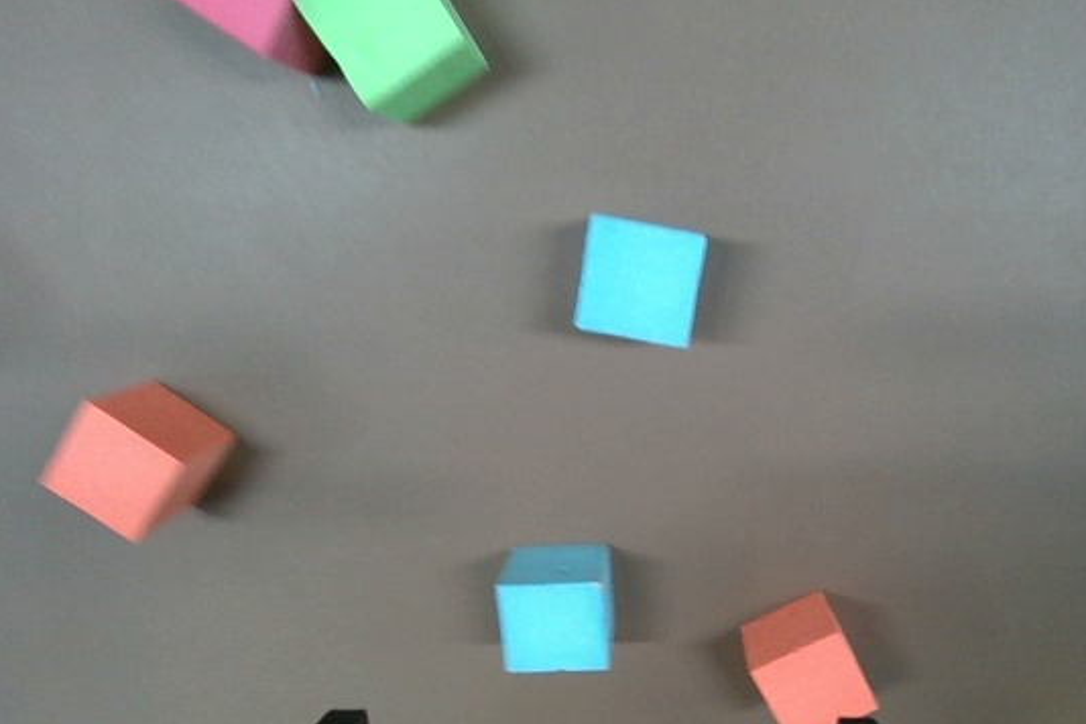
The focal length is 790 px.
The camera's distance to the light blue block at [556, 609] comes out to 468 millimetres.
In this image, the depth of the orange-red block at [810, 664] is roughly 479 millimetres.
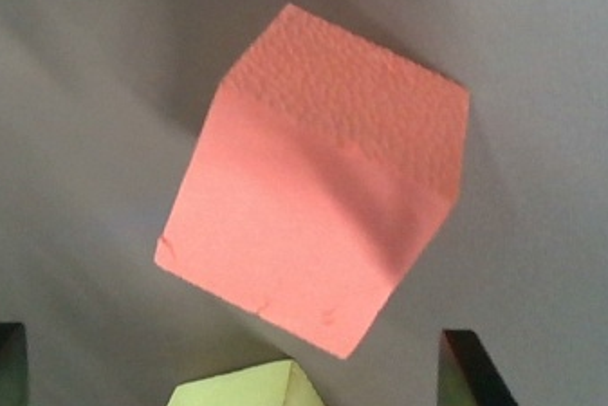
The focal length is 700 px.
The camera's distance to the orange-red block comes out to 163 millimetres.
